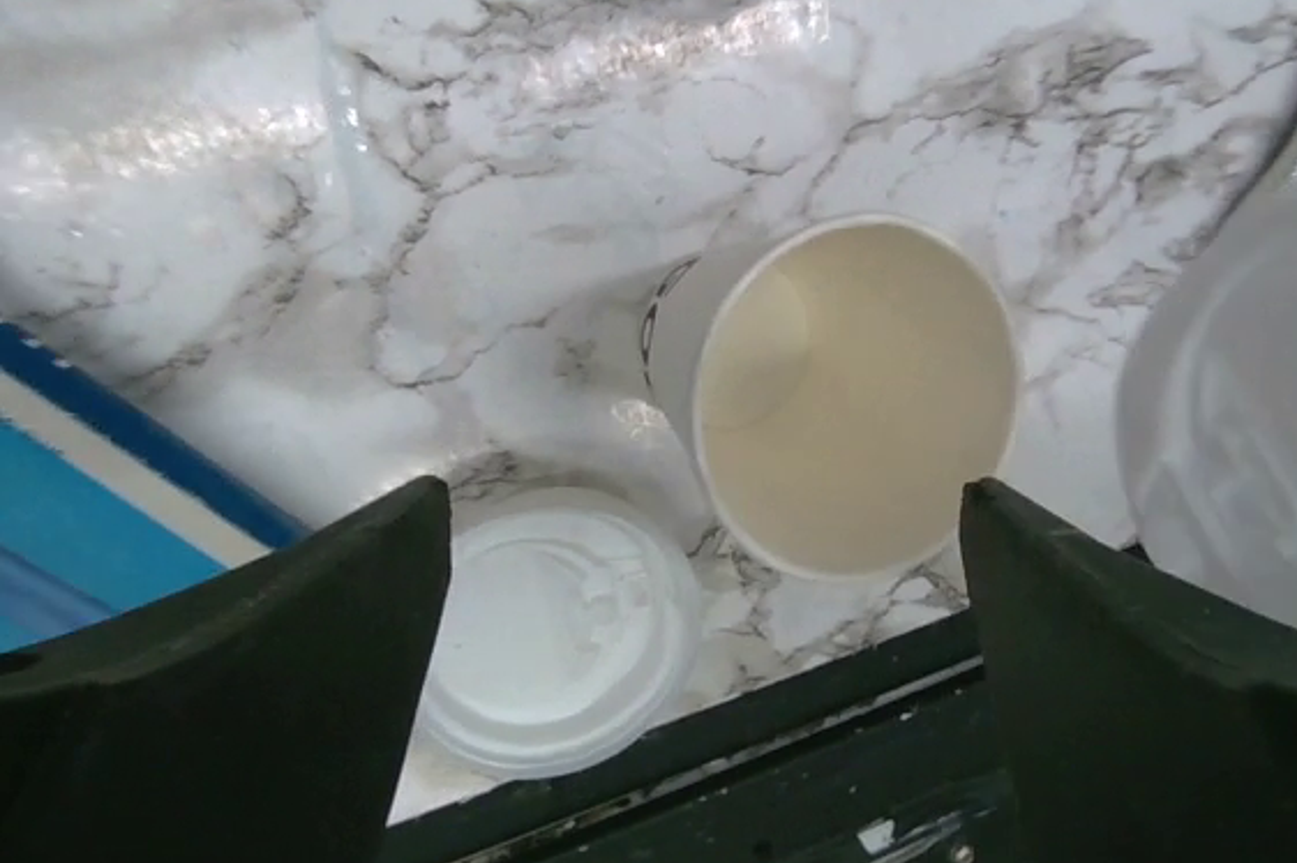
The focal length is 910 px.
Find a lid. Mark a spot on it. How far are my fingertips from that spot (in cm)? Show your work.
Where the fingertips would meet: pixel (705, 501), depth ≈ 14.9 cm
Lid: pixel (566, 642), depth ≈ 29.5 cm
Ahead = object depth − fingertip depth = 29.5 − 14.9 = 14.6 cm
Right of the fingertips ≈ -5.2 cm
Down from the fingertips ≈ 6.5 cm
Total distance = √(ahead² + right² + down²) = √(14.6² + (-5.2)² + 6.5²) = 16.8 cm
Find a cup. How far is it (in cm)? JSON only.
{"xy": [834, 365], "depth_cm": 31.7}
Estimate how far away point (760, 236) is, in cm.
31.2
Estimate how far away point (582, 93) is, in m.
0.284
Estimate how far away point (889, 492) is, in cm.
24.9
